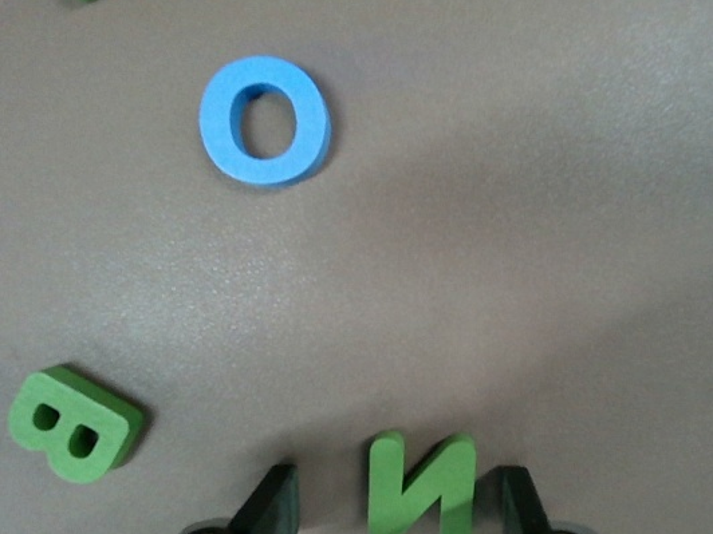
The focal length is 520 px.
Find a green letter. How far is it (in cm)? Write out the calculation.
Position in the image: (445, 477)
Endpoints: (368, 487), (474, 491)
Size in the image = √((474 − 368)² + (491 − 487)²) = 106 px
Real size ≈ 3.0 cm
Depth = focal length × real size / size in the image = 520 × 3.0 / 106 = 14.7 cm
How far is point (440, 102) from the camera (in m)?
0.138
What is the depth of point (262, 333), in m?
0.146
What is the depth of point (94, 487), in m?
0.152
